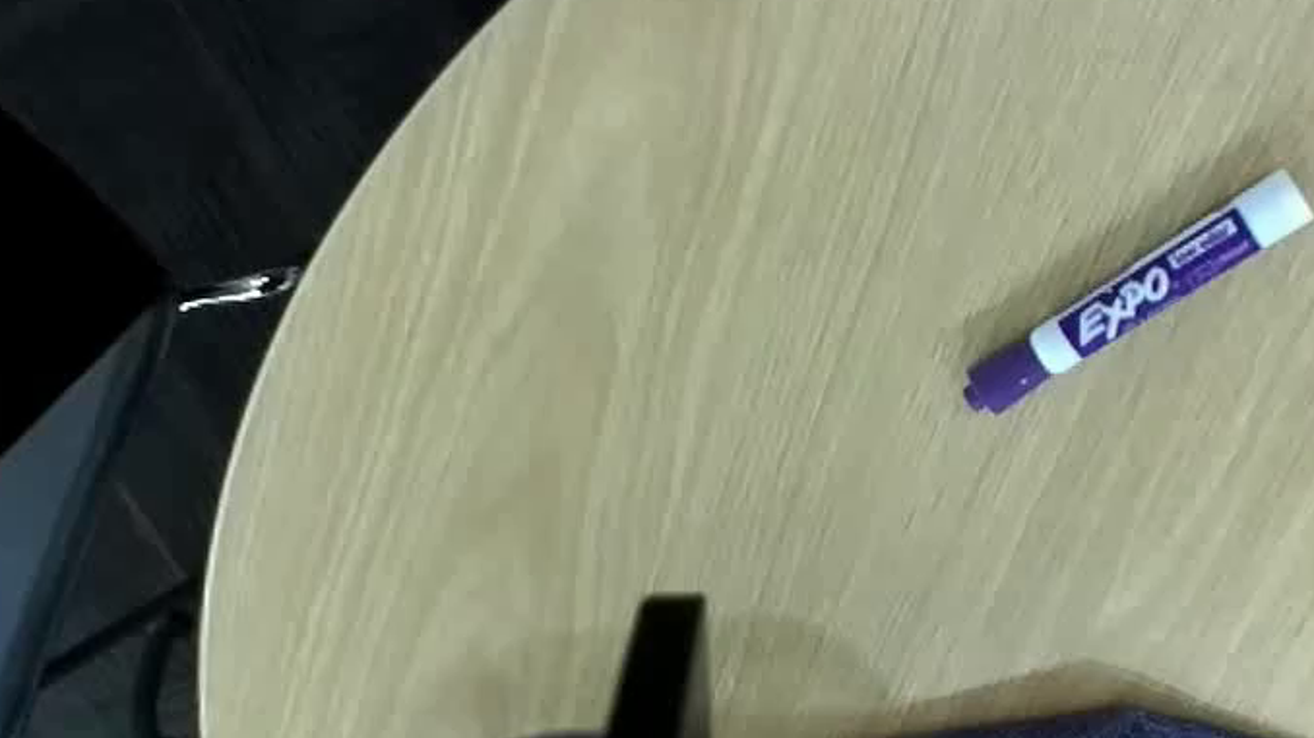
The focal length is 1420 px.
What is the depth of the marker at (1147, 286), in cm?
43.5
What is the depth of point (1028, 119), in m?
0.437
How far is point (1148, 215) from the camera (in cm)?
44.6
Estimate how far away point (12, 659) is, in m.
0.818
